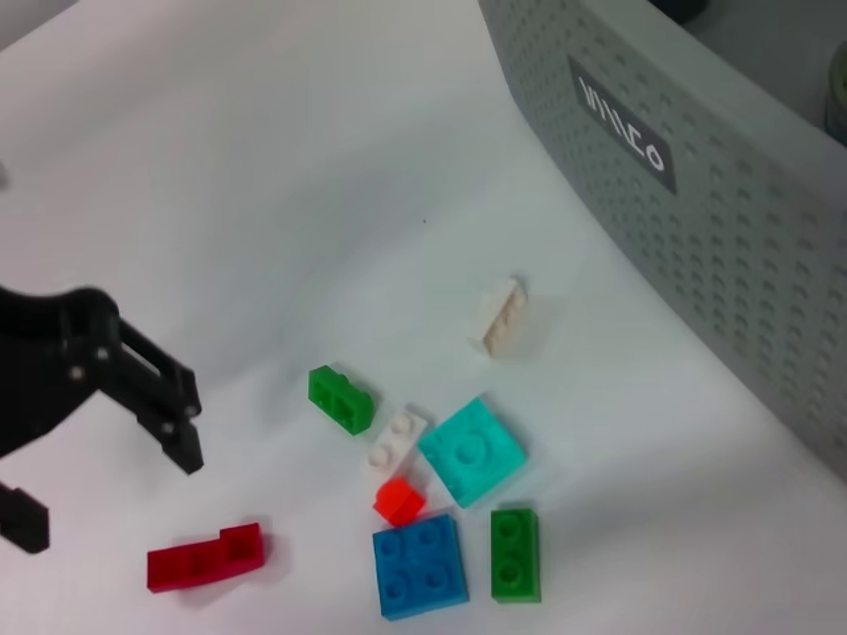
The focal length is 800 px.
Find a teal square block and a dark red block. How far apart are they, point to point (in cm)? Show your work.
Teal square block: pixel (475, 451), depth ≈ 31.2 cm
Dark red block: pixel (205, 557), depth ≈ 32.6 cm
Gap in the image plane ≈ 11.7 cm
Depth gap = 32.6 − 31.2 = 1.4 cm
Total distance = √(gap in the image plane² + depth gap²) = √(11.7² + 1.4²) = 11.8 cm
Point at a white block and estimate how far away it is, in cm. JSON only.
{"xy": [399, 438], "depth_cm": 32.5}
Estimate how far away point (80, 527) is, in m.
0.37
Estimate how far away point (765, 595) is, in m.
0.26
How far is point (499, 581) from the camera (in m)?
0.28
